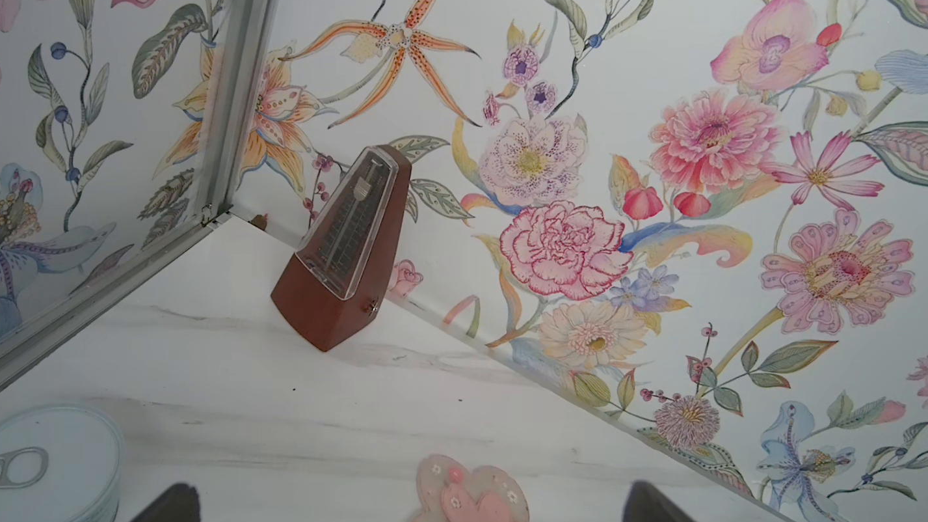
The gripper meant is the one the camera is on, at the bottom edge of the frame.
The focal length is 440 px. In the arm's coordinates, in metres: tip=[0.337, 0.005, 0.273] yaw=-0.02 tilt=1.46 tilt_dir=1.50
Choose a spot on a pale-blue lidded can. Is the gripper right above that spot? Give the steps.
Pale-blue lidded can: at (36, 493)
Where the gripper would land: below the image
Gap right in the image ≈ -0.128 m
Gap up in the image ≈ 0.082 m
Image right, in the arm's axes = (cos(yaw), sin(yaw)) = (cos(-0.02), sin(-0.02)) = (1.000, -0.020)
Image up, in the arm's axes = (-sin(yaw), cos(yaw)) = (0.020, 1.000)
Move = gap right × image right + gap up × image up = -0.128 × (1.000, -0.020) + 0.082 × (0.020, 1.000) = (-0.126, 0.085) m
Target = tip + move = (0.337, 0.005) + (-0.126, 0.085) = (0.211, 0.090) m
Distance to move = √((-0.126)² + 0.085²) = 0.152 m
Lined up (within 0.02 m)? 0.152 ≥ 0.02, so no
